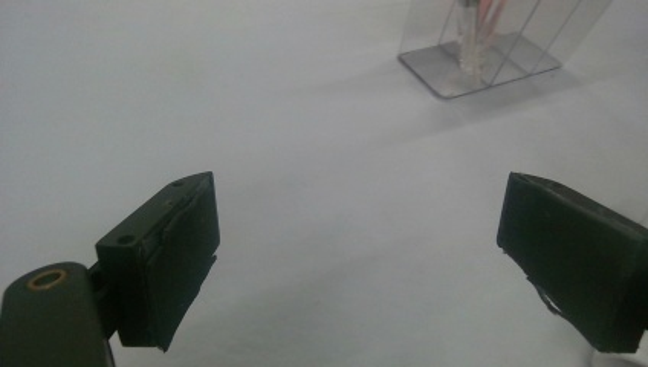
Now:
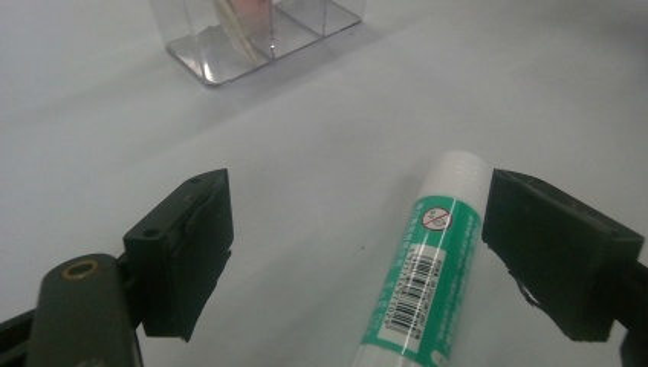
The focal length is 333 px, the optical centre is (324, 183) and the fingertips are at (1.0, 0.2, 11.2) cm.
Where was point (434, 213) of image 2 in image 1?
out of view
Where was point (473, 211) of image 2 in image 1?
out of view
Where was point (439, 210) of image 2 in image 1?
out of view
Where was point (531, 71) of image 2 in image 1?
out of view
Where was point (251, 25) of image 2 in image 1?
[485, 52]
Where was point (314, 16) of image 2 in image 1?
[523, 56]
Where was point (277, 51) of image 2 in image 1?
[494, 79]
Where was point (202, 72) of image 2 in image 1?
[431, 84]
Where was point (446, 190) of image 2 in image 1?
out of view
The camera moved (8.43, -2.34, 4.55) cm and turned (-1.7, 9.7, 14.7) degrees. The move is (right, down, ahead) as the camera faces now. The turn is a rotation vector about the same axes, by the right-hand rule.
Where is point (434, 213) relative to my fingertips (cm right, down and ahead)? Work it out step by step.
In image 1: out of view, so can't triangulate
Depth ~ 12.0 cm
Right of the camera = (x - centre x) * depth / focal length = (434 - 324) * 12.0 / 333 = 4.0 cm
Down from the camera = (y - centre y) * depth / focal length = (213 - 183) * 12.0 / 333 = 1.1 cm
From the fingertips = (right, down, depth) - fingertips = (4.0, 1.1, 12.0) - (1.0, 0.2, 11.2) = (3.0, 0.9, 0.8) cm
Would the fingertips close on that exact spot? maybe
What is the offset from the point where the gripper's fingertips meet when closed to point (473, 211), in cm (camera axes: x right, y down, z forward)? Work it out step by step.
In image 1: out of view, so can't triangulate
Depth ~ 12.2 cm
Right of the camera = (x - centre x) * depth / focal length = (473 - 324) * 12.2 / 333 = 5.5 cm
Down from the camera = (y - centre y) * depth / focal length = (211 - 183) * 12.2 / 333 = 1.0 cm
From the fingertips = (right, down, depth) - fingertips = (5.5, 1.0, 12.2) - (1.0, 0.2, 11.2) = (4.5, 0.8, 1.0) cm
Would the fingertips close on that exact spot? maybe
